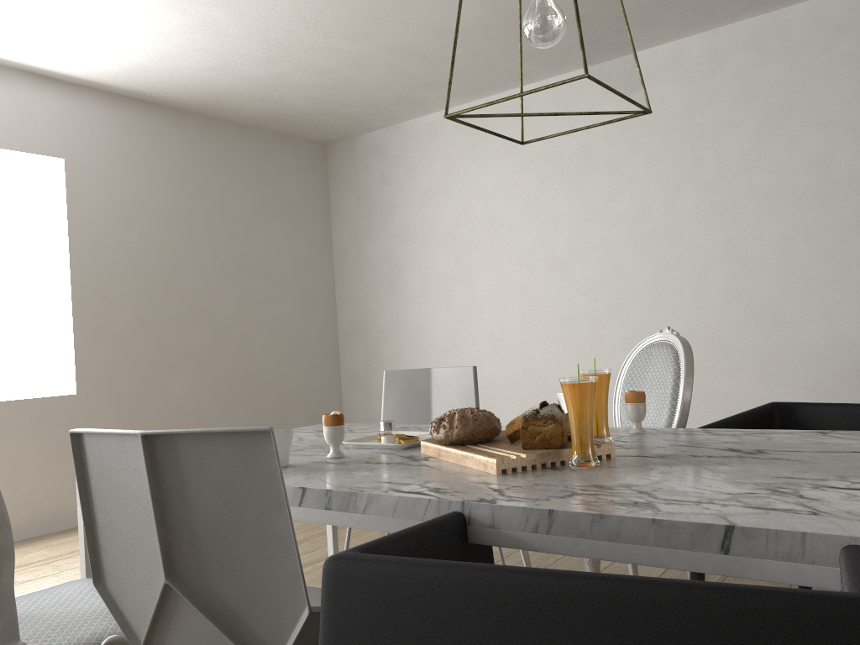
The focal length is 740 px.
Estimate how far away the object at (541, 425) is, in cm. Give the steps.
Edge pixels: (543, 401), (543, 449)
Actual span ≈ 9.4 cm
Apparent span = 449 − 401 = 48 px
Depth = focal length × actual span ÷ apparent span = 740 × 9.4 ÷ 48 = 144.9 cm
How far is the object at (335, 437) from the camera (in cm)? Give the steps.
Edge pixels: (333, 411), (333, 458)
Actual span ≈ 10.8 cm
Apparent span = 458 − 411 = 47 px
Depth = focal length × actual span ÷ apparent span = 740 × 10.8 ÷ 47 = 170.0 cm
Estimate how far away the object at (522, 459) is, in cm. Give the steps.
Edge pixels: (422, 454), (614, 447)
Actual span ≈ 40.0 cm
Apparent span = √((614 − 422)² + (454 − 447)²) = 192 px
Depth = focal length × actual span ÷ apparent span = 740 × 40.0 ÷ 192 = 154.2 cm
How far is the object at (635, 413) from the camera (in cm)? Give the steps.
Edge pixels: (635, 390), (637, 432)
Actual span ≈ 10.0 cm
Apparent span = √((637 − 635)² + (432 − 390)²) = 42 px
Depth = focal length × actual span ÷ apparent span = 740 × 10.0 ÷ 42 = 176.2 cm
